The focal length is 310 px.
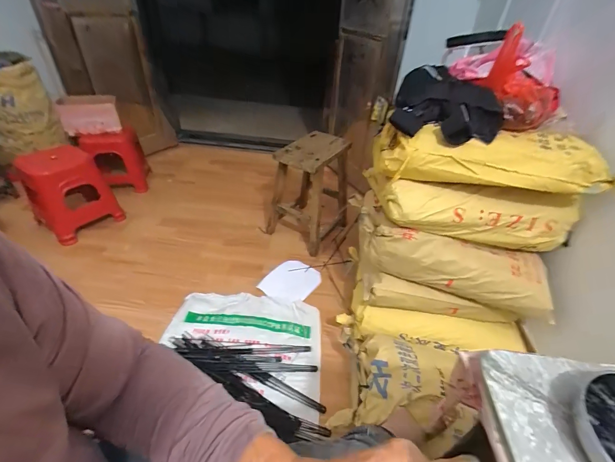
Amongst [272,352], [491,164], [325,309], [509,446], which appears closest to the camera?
[509,446]

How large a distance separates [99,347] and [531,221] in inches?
45.50

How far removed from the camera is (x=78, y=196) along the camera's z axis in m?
1.956

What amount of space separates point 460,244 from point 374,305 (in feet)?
1.263

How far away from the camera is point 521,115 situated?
92.3 cm

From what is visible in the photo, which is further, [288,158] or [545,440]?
[288,158]

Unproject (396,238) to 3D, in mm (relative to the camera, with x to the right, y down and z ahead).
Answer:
(299, 26, 1038)

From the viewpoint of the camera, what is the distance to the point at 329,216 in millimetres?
1963

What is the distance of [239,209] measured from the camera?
6.959ft

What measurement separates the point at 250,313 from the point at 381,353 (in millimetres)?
598

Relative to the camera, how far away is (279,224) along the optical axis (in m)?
1.905

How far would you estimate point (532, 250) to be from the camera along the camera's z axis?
109.3cm

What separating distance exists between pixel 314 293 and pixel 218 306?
1.443 ft

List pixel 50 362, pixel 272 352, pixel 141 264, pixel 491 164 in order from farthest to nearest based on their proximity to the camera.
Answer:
pixel 141 264
pixel 272 352
pixel 491 164
pixel 50 362

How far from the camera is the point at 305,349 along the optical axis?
122.8 cm

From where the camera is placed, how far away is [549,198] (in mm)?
998

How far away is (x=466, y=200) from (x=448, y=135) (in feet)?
0.725

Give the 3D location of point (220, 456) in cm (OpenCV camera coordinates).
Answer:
(-6.3, 16.3, 22.4)

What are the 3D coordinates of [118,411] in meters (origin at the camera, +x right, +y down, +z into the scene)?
(-0.154, 0.147, 0.252)

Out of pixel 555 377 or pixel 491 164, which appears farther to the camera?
pixel 491 164

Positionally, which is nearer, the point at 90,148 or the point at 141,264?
the point at 141,264

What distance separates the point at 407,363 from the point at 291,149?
1.093 m

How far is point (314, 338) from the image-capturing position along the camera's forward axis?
1262mm
